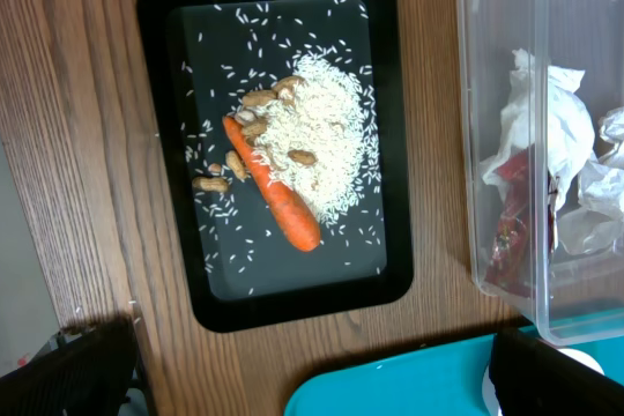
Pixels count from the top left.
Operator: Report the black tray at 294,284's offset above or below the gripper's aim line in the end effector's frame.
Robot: The up/down offset of the black tray at 294,284 from the tool axis, in the gripper's own frame, is 143 mm down.
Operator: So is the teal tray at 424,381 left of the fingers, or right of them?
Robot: Aligning the TCP with the teal tray at 424,381 requires a shift to the right.
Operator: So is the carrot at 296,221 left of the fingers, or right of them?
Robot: Aligning the TCP with the carrot requires a shift to the left.
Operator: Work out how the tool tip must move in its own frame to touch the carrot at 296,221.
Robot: Measured from the fingertips in the end effector's frame, the carrot at 296,221 lies 15 mm left, 74 mm down and 205 mm forward.
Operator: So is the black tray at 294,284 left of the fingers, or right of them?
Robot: Aligning the TCP with the black tray at 294,284 requires a shift to the left.
